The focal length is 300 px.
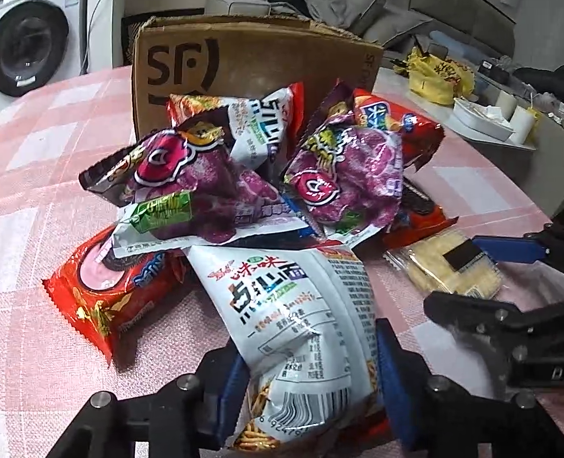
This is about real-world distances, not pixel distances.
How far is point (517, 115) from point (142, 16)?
267.3 centimetres

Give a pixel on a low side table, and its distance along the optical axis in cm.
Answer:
(507, 147), 102.3 cm

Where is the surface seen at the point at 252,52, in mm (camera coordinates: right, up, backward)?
(-30, 158, -239)

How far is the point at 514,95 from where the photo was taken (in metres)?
1.249

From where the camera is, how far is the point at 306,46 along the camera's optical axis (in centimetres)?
24.9

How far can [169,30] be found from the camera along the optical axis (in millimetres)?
198

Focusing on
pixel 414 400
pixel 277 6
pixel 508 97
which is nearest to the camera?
pixel 414 400

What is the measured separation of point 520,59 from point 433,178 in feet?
17.269

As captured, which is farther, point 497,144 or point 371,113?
point 497,144

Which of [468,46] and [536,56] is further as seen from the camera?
[536,56]

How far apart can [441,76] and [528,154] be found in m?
0.633

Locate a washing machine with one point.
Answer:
[31, 35]

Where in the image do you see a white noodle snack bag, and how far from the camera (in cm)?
(293, 311), 9.9 cm

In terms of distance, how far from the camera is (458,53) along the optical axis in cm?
234.0

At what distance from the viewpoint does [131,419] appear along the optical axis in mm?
66

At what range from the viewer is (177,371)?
0.148 metres

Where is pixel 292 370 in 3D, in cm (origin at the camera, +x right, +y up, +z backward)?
(0.3, -4.6, -9.3)

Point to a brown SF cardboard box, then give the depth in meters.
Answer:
[242,65], 0.247 meters

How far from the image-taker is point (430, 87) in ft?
3.577

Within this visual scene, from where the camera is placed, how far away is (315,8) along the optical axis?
170.5 cm

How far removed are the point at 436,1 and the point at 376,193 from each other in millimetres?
3911
